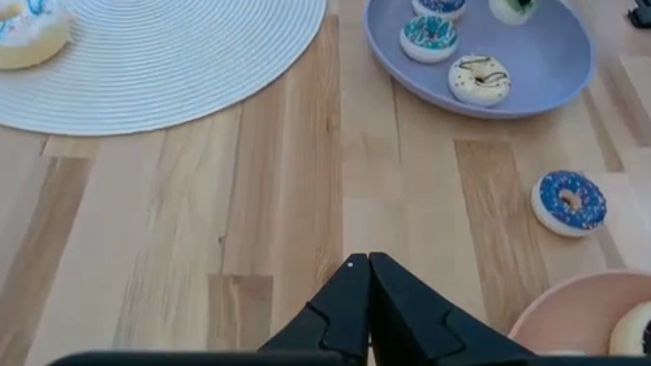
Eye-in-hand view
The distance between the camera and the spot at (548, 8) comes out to thirty-nine centimetres.
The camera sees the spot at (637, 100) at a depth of thirty-six centimetres.
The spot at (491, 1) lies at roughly forty centimetres from the camera.
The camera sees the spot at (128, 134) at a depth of thirty-one centimetres.
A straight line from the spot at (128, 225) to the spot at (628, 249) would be thirty-three centimetres long.
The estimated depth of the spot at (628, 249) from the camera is twenty-eight centimetres.
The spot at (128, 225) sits twenty-seven centimetres from the camera.
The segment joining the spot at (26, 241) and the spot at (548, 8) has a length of forty-six centimetres.
